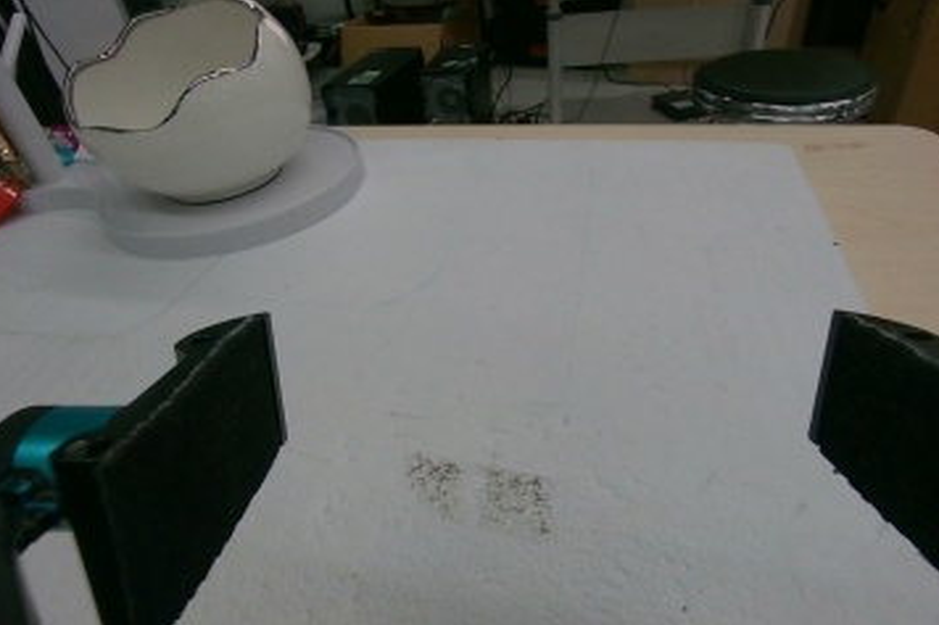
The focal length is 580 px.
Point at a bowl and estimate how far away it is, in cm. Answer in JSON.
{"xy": [188, 104], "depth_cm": 28.9}
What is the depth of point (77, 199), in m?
0.388
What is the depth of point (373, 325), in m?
0.261
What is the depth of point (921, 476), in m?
0.074
